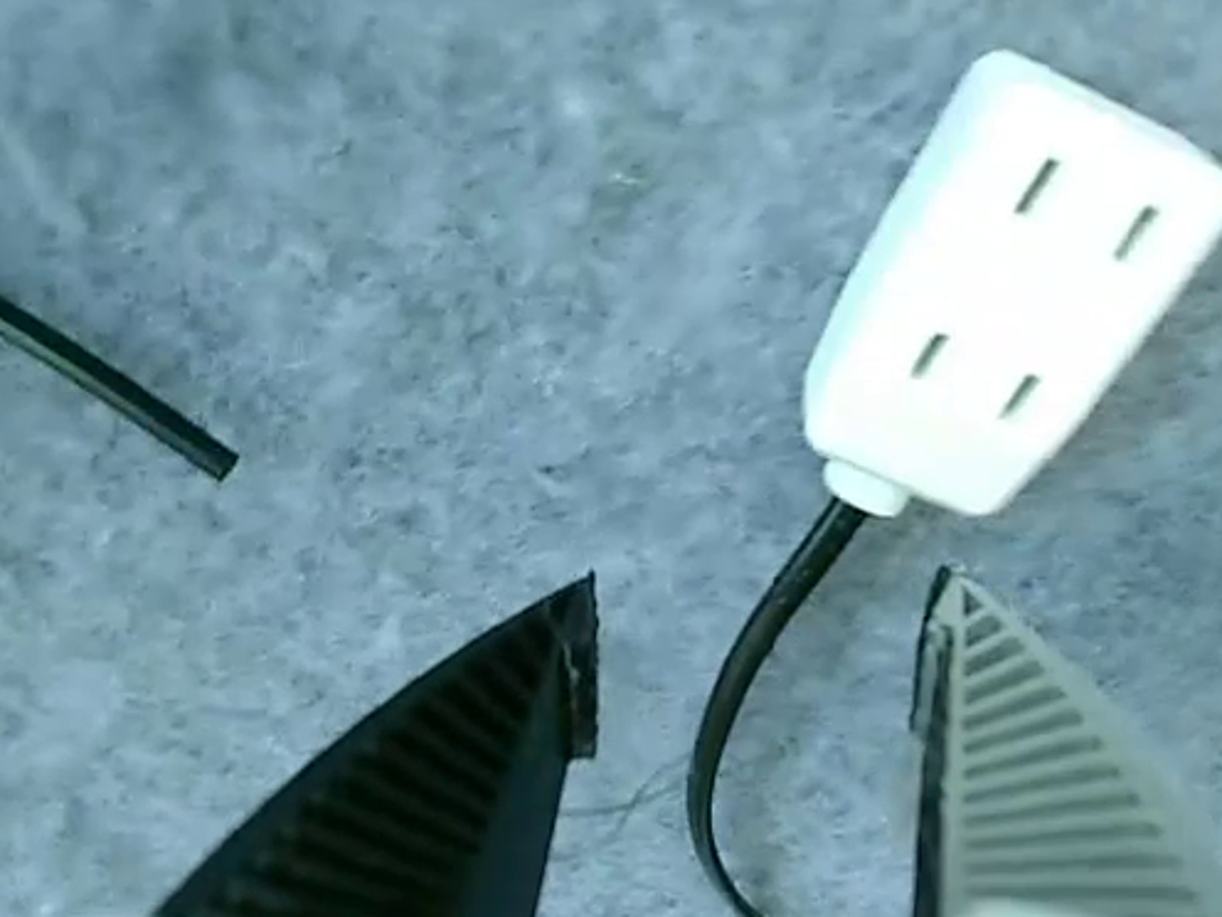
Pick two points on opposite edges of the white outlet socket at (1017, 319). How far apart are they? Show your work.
Real span ≈ 3.3 cm
Endpoints: (870, 235), (1115, 376)
Span in the image = √((1115 - 870)² + (376 - 235)²) = 283 px
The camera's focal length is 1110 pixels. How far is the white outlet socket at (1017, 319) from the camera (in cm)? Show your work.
Depth = focal length · real span / span in the image = 1110 · 3.3 / 283 = 12.9 cm
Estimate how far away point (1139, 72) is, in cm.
12.8
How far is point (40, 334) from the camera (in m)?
0.149
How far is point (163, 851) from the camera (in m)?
0.217
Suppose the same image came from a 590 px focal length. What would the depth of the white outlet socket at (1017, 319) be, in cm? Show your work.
Depth = focal length · real span / span in the image = 590 · 3.3 / 283 = 6.9 cm
